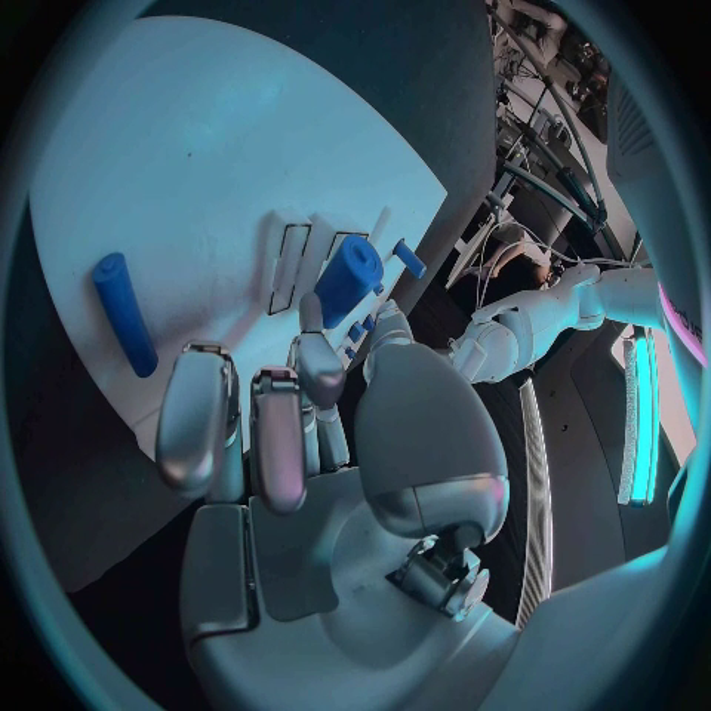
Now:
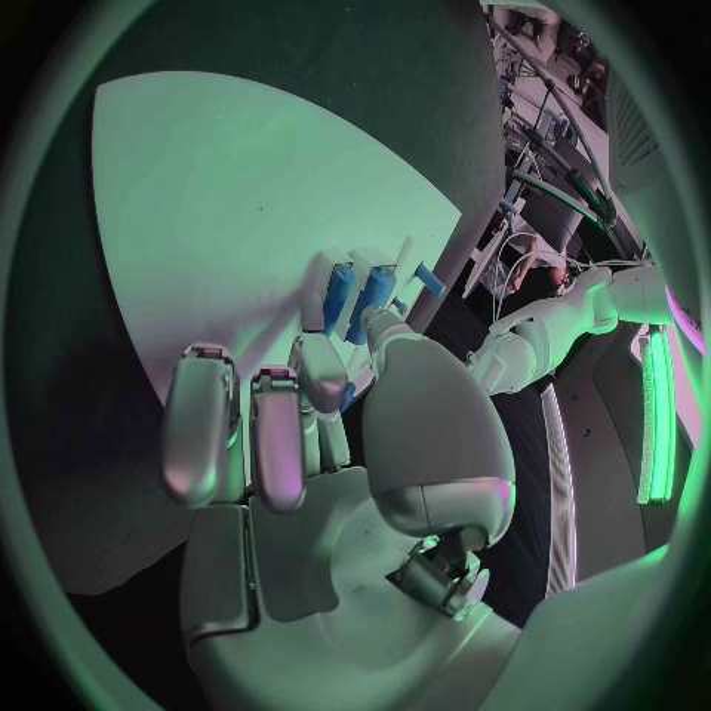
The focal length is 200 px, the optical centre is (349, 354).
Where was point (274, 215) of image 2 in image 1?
[212, 163]
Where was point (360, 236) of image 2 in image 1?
[325, 197]
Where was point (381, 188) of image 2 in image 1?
[351, 144]
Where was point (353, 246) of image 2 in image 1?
[316, 210]
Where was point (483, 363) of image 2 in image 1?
[464, 351]
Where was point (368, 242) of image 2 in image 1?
[335, 206]
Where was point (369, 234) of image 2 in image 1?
[337, 197]
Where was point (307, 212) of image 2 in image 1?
[254, 161]
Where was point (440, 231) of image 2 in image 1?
[423, 209]
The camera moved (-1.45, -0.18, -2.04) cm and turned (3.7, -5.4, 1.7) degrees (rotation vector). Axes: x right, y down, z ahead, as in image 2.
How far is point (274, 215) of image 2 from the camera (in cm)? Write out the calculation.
Match in image 1: (212, 163)
Lens distortion: too large to triangulate
Depth ≈ 8.2 cm
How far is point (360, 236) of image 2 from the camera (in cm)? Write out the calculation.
Match in image 1: (325, 197)
Lens distortion: too large to triangulate
Depth ≈ 13.6 cm
